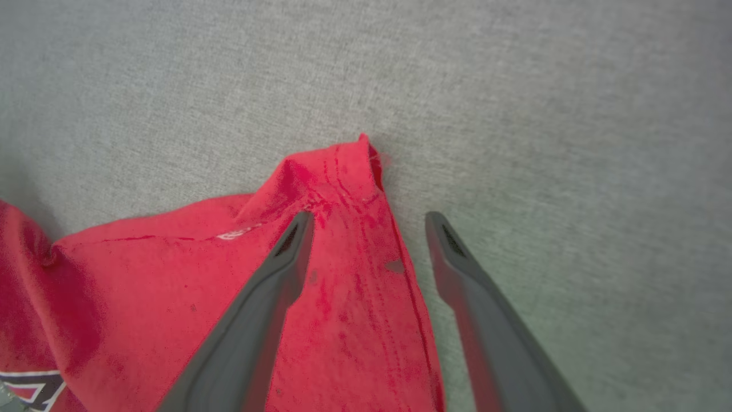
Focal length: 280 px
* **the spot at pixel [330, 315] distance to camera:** 13 cm.
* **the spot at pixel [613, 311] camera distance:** 10 cm.
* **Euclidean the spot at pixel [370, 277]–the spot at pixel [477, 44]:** 11 cm.
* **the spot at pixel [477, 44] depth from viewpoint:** 12 cm.
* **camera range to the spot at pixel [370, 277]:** 12 cm.
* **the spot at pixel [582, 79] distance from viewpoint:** 11 cm.
